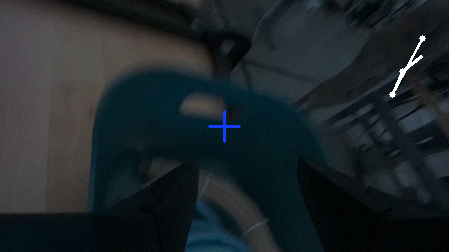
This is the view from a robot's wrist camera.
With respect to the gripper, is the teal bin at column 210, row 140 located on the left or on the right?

Left.

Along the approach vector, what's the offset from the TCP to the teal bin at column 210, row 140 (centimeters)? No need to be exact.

11 cm.

